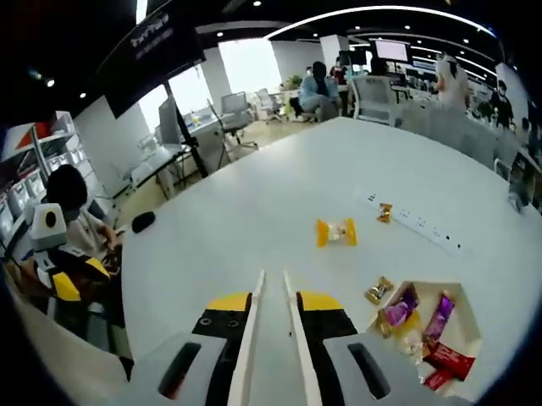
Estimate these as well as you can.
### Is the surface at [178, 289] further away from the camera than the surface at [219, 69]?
no

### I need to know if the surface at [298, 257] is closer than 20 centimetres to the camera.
no

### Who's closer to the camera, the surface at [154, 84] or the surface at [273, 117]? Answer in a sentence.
It's the surface at [154, 84].

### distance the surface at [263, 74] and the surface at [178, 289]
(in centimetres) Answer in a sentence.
They're about 540.4 centimetres apart.

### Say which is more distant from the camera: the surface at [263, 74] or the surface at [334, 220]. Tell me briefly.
Looks like the surface at [263, 74].

